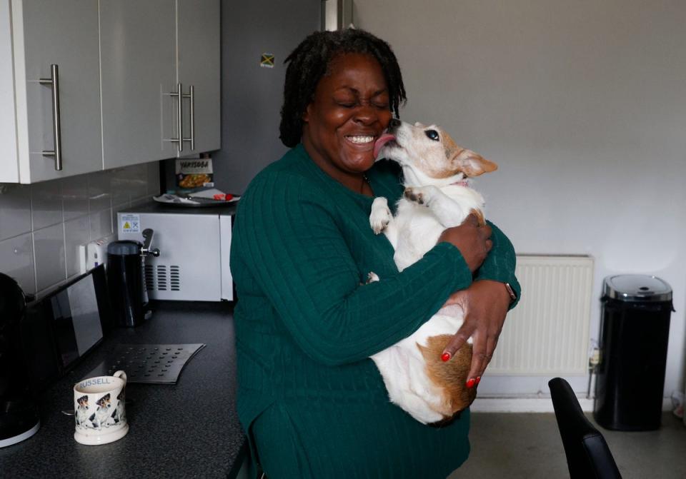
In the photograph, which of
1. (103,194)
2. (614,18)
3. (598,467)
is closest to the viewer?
(598,467)

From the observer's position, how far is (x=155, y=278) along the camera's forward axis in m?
2.39

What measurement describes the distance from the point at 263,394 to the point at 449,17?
2849 millimetres

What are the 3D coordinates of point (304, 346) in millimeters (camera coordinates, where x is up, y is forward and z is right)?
(-182, 1155, -66)

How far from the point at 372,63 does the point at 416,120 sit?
236 centimetres

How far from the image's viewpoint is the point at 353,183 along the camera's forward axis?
4.94 feet

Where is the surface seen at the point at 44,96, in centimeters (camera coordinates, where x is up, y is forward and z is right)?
(28, 133, -58)

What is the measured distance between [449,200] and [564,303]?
256 centimetres

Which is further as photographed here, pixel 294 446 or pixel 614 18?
pixel 614 18

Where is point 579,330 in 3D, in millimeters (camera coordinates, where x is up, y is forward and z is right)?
(-515, 3836, 1331)

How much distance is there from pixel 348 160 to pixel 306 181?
174 mm

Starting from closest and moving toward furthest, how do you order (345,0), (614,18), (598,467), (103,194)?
(598,467) → (103,194) → (345,0) → (614,18)

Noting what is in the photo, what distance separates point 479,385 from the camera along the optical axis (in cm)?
397

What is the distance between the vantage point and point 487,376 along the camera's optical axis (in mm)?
3947

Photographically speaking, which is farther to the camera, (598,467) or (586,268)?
(586,268)

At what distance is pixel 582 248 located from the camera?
12.7 feet

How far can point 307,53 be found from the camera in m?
1.43

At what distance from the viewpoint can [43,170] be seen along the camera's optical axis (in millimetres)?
1349

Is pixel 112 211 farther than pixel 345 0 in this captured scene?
No

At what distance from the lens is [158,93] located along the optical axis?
2020mm

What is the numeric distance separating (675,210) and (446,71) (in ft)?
5.00

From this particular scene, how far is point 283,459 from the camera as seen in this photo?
133 centimetres

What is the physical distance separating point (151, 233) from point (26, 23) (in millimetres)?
1133
